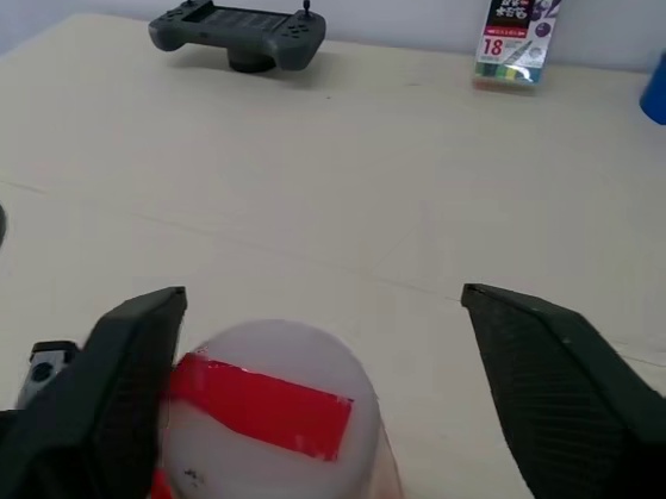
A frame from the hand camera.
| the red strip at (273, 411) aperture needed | 0.4 inches |
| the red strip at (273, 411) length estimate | 1.3 inches |
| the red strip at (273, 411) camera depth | 3.2 inches |
